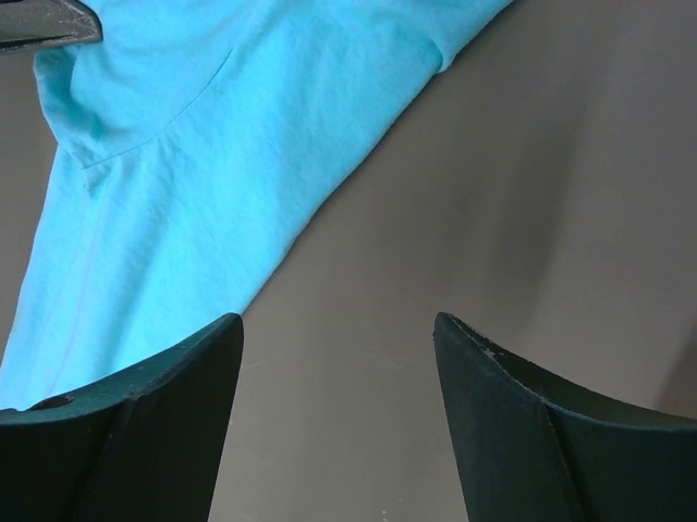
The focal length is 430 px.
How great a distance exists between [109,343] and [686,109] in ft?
1.100

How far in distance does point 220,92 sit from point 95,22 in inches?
3.29

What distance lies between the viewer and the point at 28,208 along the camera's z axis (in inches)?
12.06

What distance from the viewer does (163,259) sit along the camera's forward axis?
25.2 cm

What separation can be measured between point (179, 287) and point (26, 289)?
0.507 feet

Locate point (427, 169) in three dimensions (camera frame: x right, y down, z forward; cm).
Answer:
(3.5, -4.3, 19.1)

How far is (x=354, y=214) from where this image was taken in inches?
8.27

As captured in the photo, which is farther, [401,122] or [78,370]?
[78,370]

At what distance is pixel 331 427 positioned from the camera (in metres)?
0.245

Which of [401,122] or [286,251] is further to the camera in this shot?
[286,251]

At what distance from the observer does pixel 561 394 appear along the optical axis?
8.2cm

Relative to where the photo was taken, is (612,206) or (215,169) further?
(215,169)

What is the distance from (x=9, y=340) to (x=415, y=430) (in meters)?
0.337

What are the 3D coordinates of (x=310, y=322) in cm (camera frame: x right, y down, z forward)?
(-2.1, 3.2, 23.4)

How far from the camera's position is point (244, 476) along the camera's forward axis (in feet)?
0.926

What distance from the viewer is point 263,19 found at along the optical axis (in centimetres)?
19.0

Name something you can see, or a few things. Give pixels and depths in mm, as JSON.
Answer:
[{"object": "shirt", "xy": [186, 163], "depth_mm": 228}]

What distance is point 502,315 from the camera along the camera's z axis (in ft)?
0.634
